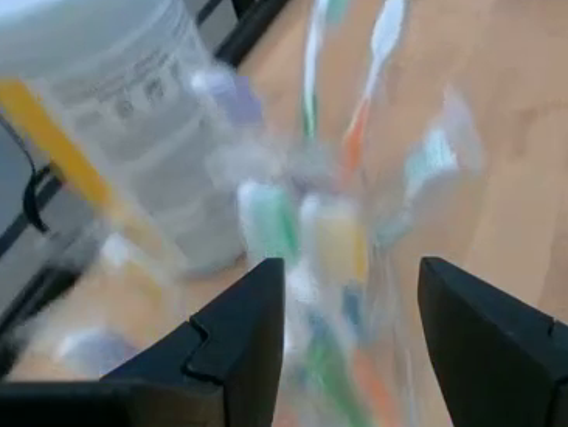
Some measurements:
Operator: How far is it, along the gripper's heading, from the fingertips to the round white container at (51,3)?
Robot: Roughly 4 in.
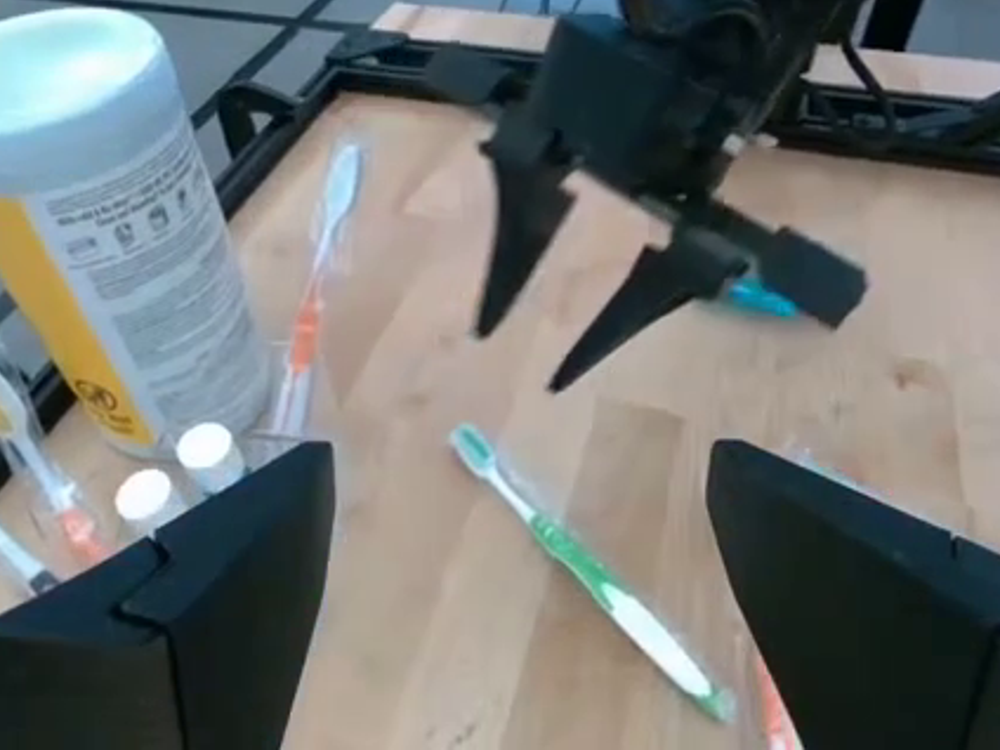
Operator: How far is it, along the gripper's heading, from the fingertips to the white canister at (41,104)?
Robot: Roughly 8 in.
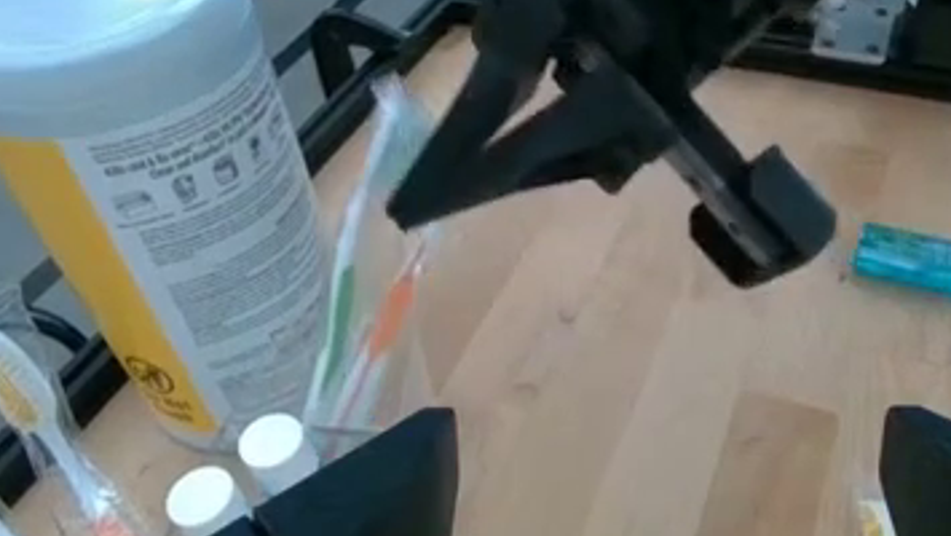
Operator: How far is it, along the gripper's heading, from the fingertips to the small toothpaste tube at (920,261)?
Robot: Roughly 13 in.
